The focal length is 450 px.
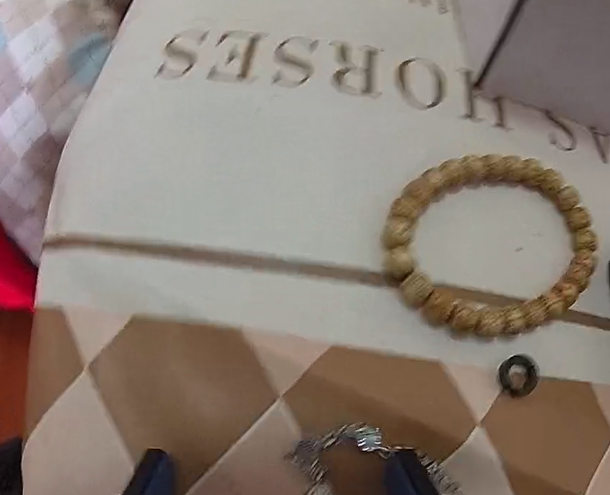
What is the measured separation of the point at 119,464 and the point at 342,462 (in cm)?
6.6

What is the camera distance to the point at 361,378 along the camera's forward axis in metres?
0.124

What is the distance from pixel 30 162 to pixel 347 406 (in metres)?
0.224

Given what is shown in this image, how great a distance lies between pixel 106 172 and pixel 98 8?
0.505 feet

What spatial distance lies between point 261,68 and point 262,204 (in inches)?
2.45

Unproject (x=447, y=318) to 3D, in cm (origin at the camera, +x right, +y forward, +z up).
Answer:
(4.4, 13.1, -2.0)

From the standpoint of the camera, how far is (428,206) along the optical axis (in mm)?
148

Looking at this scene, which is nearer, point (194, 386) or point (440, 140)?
point (194, 386)

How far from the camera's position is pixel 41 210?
0.254 m

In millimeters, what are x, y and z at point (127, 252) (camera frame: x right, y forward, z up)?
(-56, 136, 0)

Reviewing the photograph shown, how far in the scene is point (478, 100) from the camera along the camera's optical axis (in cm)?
16.9

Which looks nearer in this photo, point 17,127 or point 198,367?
point 198,367

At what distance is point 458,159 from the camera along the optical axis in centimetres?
15.7

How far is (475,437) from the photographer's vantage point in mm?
119

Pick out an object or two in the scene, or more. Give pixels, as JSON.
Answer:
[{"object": "wooden bead bracelet", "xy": [491, 247]}, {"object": "small black ring", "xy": [517, 372]}]

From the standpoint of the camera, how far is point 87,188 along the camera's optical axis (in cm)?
14.4

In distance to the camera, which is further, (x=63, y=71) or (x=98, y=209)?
(x=63, y=71)

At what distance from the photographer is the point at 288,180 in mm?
148
